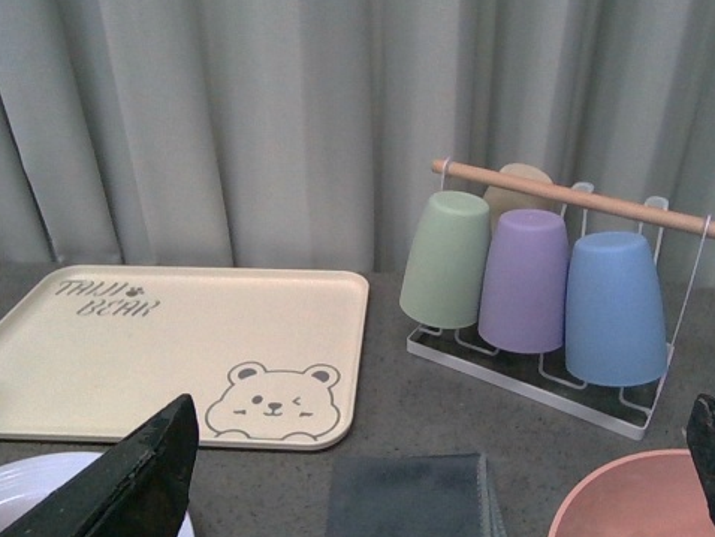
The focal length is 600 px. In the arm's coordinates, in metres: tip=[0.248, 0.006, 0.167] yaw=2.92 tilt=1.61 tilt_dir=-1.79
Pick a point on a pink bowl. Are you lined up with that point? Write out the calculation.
Pink bowl: pixel (645, 494)
Going straight down, the gripper lands: below the image
Gap right in the image ≈ 0.150 m
Gap up in the image ≈ 0.182 m
Image right, in the arm's axes = (cos(yaw), sin(yaw)) = (cos(2.92), sin(2.92)) = (-0.976, 0.220)
Image up, in the arm's axes = (-sin(yaw), cos(yaw)) = (-0.220, -0.976)
Move = gap right × image right + gap up × image up = 0.150 × (-0.976, 0.220) + 0.182 × (-0.220, -0.976) = (-0.186, -0.145) m
Goal = tip + move = (0.248, 0.006) + (-0.186, -0.145) = (0.062, -0.139) m
Distance to move = √((-0.186)² + (-0.145)²) = 0.236 m
Lined up (within 0.02 m)? 0.236 ≥ 0.02, so no
